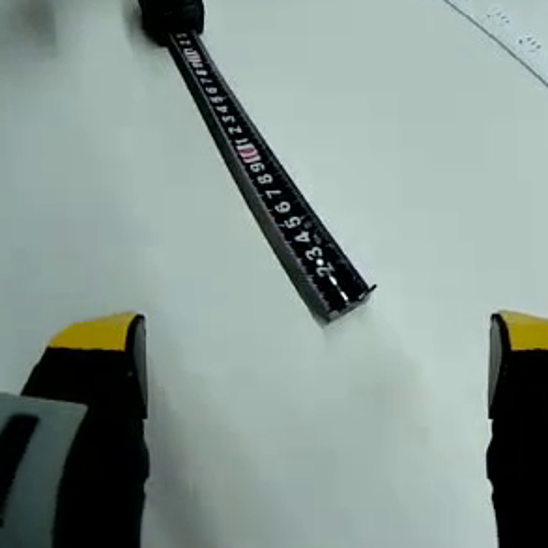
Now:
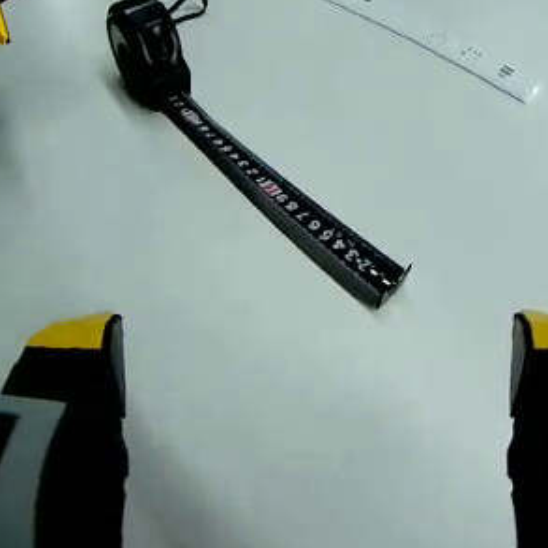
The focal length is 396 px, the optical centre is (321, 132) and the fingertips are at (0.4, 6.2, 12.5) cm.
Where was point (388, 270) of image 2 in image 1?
[349, 283]
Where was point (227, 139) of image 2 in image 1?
[222, 88]
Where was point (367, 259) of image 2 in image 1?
[330, 262]
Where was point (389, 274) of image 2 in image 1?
[349, 288]
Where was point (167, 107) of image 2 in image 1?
[172, 43]
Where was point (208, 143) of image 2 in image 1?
[200, 89]
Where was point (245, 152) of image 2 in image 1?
[236, 106]
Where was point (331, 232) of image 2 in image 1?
[300, 220]
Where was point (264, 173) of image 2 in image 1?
[248, 134]
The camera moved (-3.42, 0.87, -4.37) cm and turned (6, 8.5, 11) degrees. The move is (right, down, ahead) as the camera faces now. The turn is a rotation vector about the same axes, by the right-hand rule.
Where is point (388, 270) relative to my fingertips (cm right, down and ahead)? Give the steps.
In image 1: (349, 283)
Lens distortion: small
Corrected for the turn = (349, 283) rotated by (-6, -8.5, -11) degrees = (324, 329)
Disparity in x = 324 - 388 = -64 px
Pixels from centre = 324 - 321 = 3 px
Depth = (focal length × move right - pixels from centre × move ahead) / disparity = (396 × (-3.42) - 3 × (-4.37)) / (-64) = (-1354.32 - (-13.11)) / (-64) = -1341.21 / (-64) = 21.0 cm
Right of the camera ≈ 3.7 cm
Down from the camera ≈ 7.7 cm
From the fingertips = (right, down, depth) - fingertips = (3.7, 7.7, 21.0) - (0.4, 6.2, 12.5) = (3.3, 1.5, 8.5) cm
Between the fingers? no
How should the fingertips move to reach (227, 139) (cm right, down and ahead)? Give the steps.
In image 1: (222, 88)
Lens distortion: small
Corrected for the turn = (222, 88) rotated by (-6, -8.5, -11) degrees = (155, 155)
Disparity in x = 155 - 227 = -72 px
Pixels from centre = 155 - 321 = -166 px
Depth = (focal length × move right - pixels from centre × move ahead) / disparity = (396 × (-3.42) - (-166) × (-4.37)) / (-72) = (-1354.32 - 725.42) / (-72) = -2079.74 / (-72) = 28.9 cm
Right of the camera = (x - centre x) × depth / focal length = (227 - 321) × 28.9 / 396 = -6.9 cm
Down from the camera = (y - centre y) × depth / focal length = (139 - 132) × 28.9 / 396 = 0.5 cm
From the fingertips = (right, down, depth) - fingertips = (-6.9, 0.5, 28.9) - (0.4, 6.2, 12.5) = (-7.3, -5.7, 16.4) cm
Between the fingers? no
